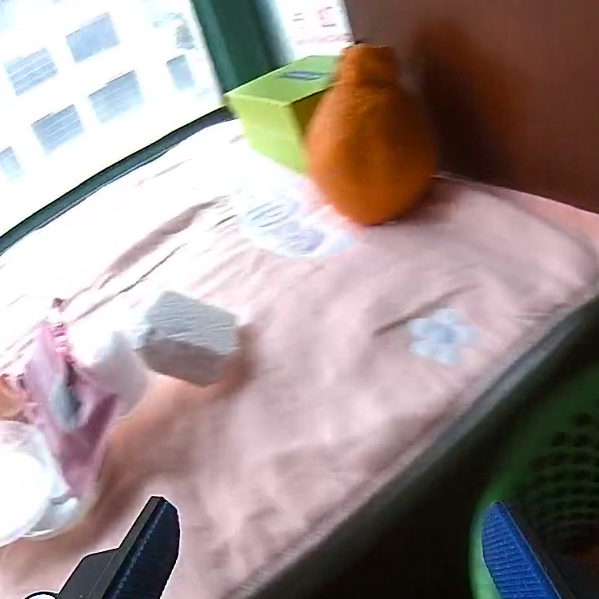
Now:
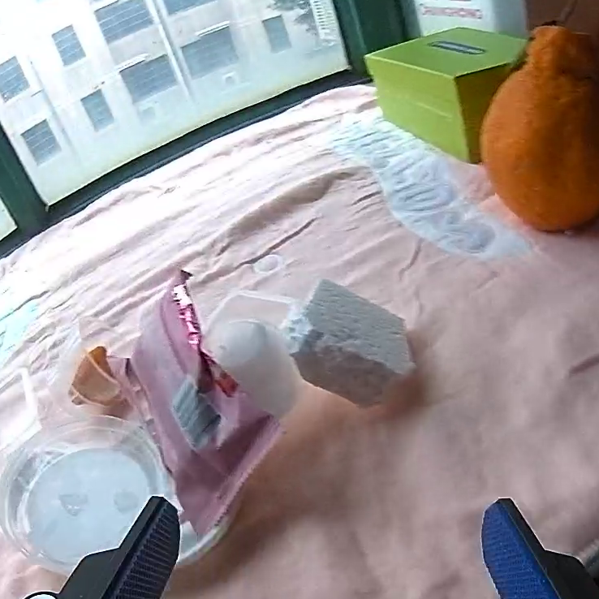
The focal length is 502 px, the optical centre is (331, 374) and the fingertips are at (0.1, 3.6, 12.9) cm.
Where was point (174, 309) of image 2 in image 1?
[50, 328]
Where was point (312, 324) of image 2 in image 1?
[149, 323]
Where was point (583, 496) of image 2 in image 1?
[377, 431]
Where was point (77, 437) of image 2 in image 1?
out of view
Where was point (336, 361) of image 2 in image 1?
[171, 350]
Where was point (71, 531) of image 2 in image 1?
out of view
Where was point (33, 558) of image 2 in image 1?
out of view
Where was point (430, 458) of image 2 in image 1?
[253, 419]
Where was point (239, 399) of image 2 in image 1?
[94, 386]
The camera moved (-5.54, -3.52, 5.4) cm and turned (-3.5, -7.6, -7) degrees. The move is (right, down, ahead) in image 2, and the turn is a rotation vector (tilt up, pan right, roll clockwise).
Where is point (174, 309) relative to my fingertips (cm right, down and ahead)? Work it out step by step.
Match in image 1: (50, 328)
Lens distortion: too large to triangulate
Estimated depth ≈ 25.1 cm
Right of the camera ≈ -8.2 cm
Down from the camera ≈ -3.4 cm
From the fingertips = (right, down, depth) - fingertips = (-8.2, -3.4, 25.1) - (0.1, 3.6, 12.9) = (-8.3, -7.0, 12.2) cm
Would closing now pinch that exact spot? no
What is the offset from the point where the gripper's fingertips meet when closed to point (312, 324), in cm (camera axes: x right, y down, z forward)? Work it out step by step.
Match in image 1: (149, 323)
Lens distortion: too large to triangulate
Estimated depth ≈ 23.8 cm
Right of the camera = (x - centre x) · depth / focal length = (312 - 331) · 23.8 / 502 = -0.9 cm
Down from the camera = (y - centre y) · depth / focal length = (324 - 374) · 23.8 / 502 = -2.4 cm
From the fingertips = (right, down, depth) - fingertips = (-0.9, -2.4, 23.8) - (0.1, 3.6, 12.9) = (-1.0, -6.0, 10.9) cm
Would closing now pinch that exact spot? no
